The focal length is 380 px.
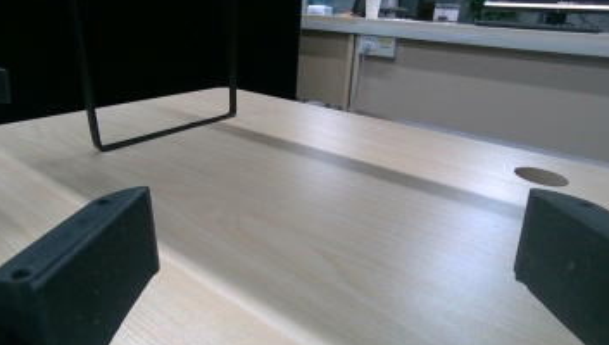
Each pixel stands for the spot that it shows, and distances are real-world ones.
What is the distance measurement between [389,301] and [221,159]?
0.245 metres

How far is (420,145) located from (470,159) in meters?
0.064

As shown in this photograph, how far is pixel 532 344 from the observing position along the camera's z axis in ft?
0.644

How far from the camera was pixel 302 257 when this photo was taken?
25.5 cm

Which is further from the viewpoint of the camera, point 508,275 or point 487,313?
point 508,275

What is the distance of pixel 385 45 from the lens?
174.1 cm

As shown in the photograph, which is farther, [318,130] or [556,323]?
[318,130]

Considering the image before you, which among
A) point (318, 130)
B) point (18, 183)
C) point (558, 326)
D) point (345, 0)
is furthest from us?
point (345, 0)

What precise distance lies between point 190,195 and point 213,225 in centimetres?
5.5

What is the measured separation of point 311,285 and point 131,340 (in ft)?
0.334

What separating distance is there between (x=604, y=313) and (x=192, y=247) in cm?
22.9

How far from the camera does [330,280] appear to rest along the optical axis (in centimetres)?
23.6

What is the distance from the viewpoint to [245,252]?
0.839 feet

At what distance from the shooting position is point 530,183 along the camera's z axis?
39.0cm

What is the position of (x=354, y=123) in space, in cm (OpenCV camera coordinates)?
(7.5, -7.4, 56.4)

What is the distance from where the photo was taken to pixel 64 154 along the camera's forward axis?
0.390 meters

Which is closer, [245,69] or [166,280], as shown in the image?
[166,280]

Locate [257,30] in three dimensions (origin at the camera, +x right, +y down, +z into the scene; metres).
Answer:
(-0.162, -0.495, 1.299)

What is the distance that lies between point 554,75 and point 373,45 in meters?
0.759

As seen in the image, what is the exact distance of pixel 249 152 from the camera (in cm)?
42.6

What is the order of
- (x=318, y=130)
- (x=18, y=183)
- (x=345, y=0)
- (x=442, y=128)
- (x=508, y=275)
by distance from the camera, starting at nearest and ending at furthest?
(x=508, y=275)
(x=18, y=183)
(x=318, y=130)
(x=442, y=128)
(x=345, y=0)

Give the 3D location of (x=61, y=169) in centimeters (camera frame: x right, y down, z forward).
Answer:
(-23.3, -0.3, 35.5)

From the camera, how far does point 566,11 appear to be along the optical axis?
1644 mm
